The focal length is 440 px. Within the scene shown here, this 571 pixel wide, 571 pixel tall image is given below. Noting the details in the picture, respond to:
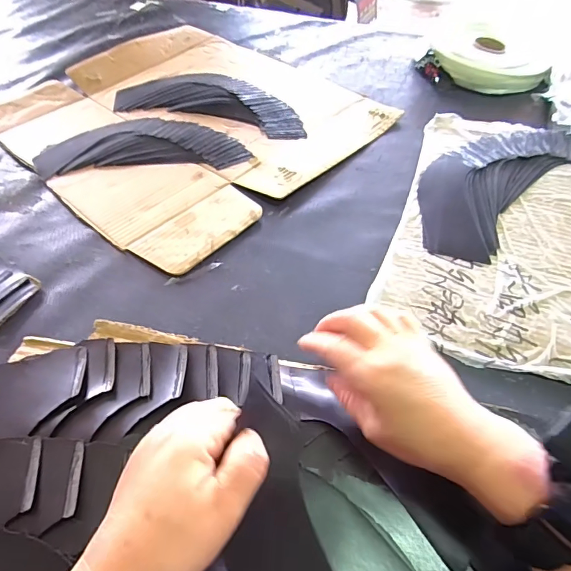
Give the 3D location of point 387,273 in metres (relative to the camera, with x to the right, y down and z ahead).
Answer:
(0.097, -0.011, 0.413)

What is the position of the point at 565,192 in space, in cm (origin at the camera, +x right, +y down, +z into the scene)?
(30.4, -10.0, 47.2)

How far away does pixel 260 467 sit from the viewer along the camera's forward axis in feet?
0.699

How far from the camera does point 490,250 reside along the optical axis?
425 mm

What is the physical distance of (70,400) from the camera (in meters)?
0.322

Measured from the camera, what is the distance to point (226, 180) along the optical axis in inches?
20.34

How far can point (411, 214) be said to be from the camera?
0.463 metres

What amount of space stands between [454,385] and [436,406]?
29mm

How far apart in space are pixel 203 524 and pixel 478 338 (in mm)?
272

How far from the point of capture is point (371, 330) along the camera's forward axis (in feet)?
0.894

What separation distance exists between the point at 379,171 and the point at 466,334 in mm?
236

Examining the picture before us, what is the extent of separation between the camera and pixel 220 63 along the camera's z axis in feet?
2.342

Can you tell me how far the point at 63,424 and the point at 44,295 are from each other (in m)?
0.152

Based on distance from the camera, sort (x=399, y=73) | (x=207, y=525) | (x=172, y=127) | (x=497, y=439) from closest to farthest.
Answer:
(x=207, y=525) < (x=497, y=439) < (x=172, y=127) < (x=399, y=73)

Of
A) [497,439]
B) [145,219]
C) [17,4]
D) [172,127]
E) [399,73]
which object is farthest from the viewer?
[17,4]

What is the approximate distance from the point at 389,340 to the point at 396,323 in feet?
0.073

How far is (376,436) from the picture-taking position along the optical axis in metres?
0.258

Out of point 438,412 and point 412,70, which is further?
point 412,70

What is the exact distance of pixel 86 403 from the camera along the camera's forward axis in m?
0.323

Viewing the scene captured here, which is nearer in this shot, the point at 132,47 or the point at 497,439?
the point at 497,439

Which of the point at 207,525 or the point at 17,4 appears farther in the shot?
the point at 17,4

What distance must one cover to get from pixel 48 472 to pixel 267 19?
836 millimetres

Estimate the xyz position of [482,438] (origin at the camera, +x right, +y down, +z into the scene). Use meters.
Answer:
(0.105, 0.082, 0.233)
